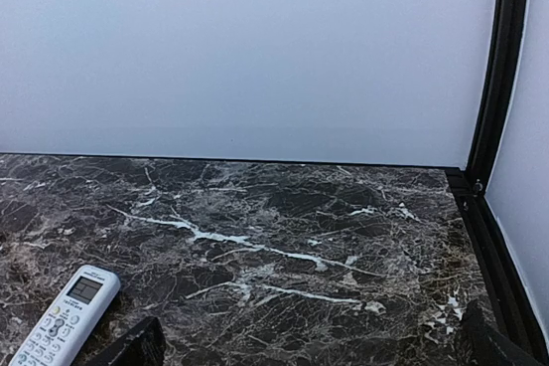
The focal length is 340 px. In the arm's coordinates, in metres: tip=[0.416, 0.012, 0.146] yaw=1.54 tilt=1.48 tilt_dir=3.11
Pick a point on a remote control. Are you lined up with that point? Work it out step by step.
Remote control: at (63, 327)
Spot straight below the gripper: below the image
Offset right in the image ≈ -0.199 m
Offset up in the image ≈ 0.053 m
Image right, in the arm's axes = (cos(yaw), sin(yaw)) = (cos(1.54), sin(1.54)) = (0.031, 1.000)
Image up, in the arm's axes = (-sin(yaw), cos(yaw)) = (-1.000, 0.031)
Move = offset right × image right + offset up × image up = -0.199 × (0.031, 1.000) + 0.053 × (-1.000, 0.031) = (-0.059, -0.197) m
New position = tip + move = (0.416, 0.012) + (-0.059, -0.197) = (0.357, -0.185) m
Length of the move = √((-0.059)² + (-0.197)²) = 0.206 m
Lined up (within 0.02 m)? 0.206 ≥ 0.02, so no
